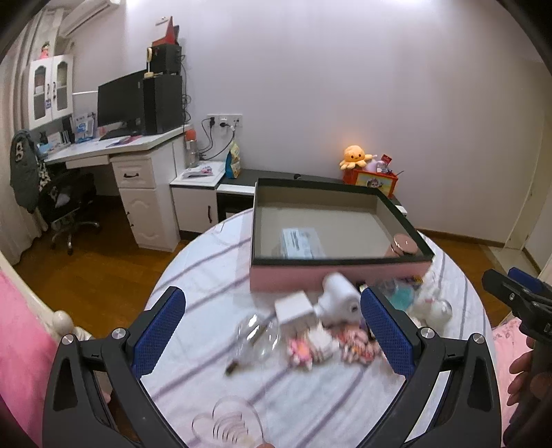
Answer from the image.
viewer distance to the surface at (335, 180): 1.42 metres
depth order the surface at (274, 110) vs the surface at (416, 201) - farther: the surface at (416, 201)
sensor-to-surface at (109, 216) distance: 1.57 metres
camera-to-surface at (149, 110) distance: 0.95 metres
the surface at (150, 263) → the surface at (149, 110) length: 0.95 metres
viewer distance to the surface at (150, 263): 1.20 metres
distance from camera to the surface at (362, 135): 1.26 metres
